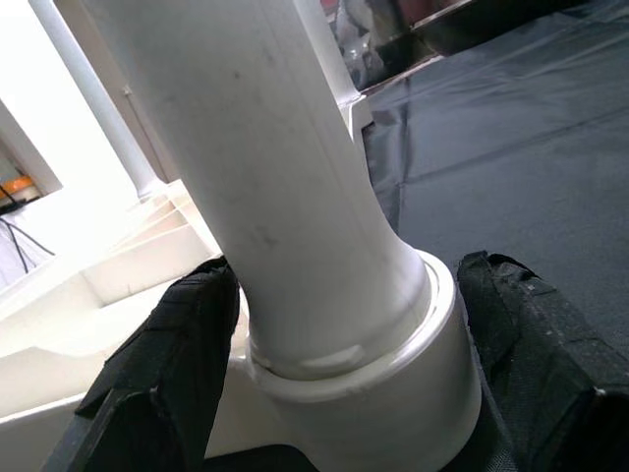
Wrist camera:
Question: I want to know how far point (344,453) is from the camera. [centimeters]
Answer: 8.6 cm

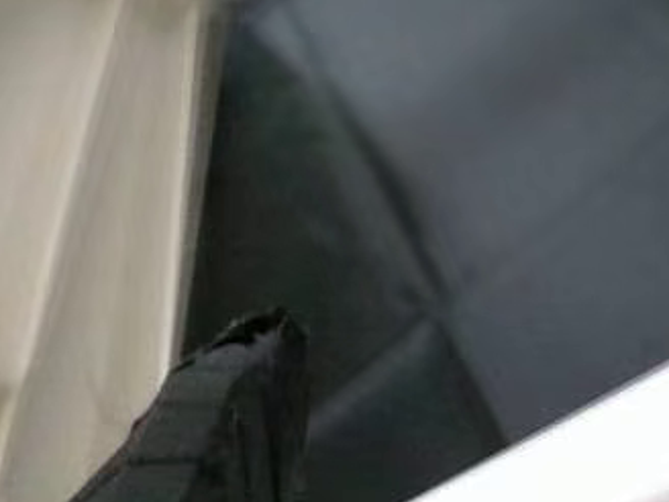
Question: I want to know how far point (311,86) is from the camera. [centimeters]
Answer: 36.7 cm

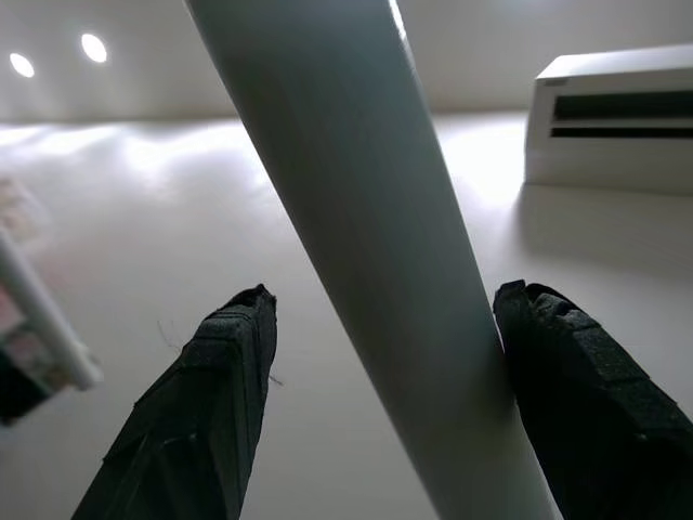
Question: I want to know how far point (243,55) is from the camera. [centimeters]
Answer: 6.5 cm

